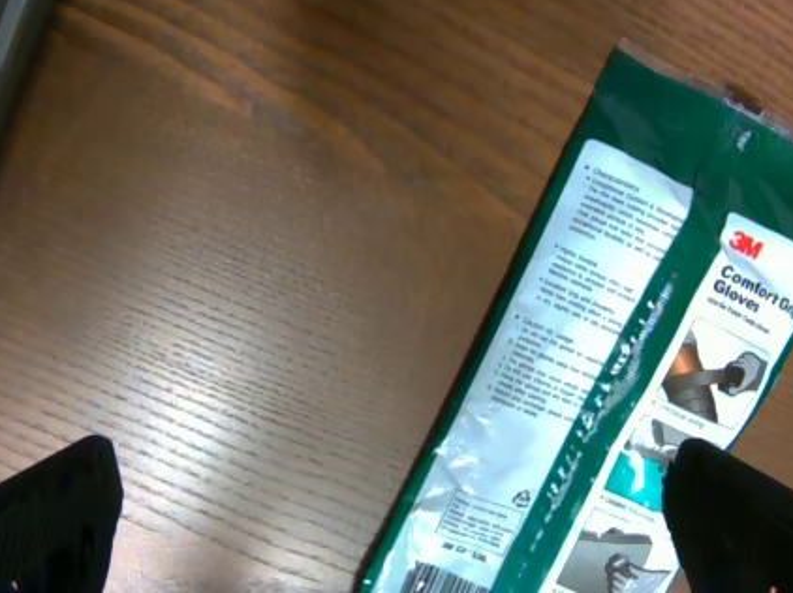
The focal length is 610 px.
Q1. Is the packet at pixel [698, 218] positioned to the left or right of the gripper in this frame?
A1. Right.

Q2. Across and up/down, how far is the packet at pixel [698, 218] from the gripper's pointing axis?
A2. Right by 13.0cm / down by 2.6cm.

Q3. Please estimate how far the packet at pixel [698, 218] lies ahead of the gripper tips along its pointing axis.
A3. Approximately 16.6cm.

